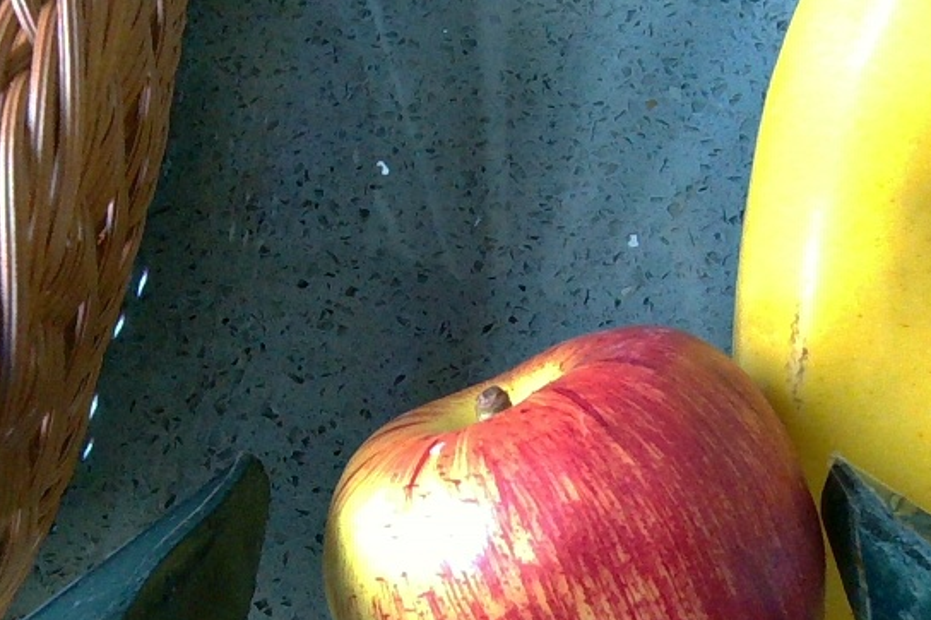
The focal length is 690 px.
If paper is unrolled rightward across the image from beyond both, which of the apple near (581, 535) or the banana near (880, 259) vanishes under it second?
The banana.

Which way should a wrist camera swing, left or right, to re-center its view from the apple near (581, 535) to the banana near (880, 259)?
Right.

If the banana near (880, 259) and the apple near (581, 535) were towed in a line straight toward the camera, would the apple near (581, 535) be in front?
Yes.

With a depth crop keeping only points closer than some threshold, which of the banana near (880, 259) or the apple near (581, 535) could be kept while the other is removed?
The apple.

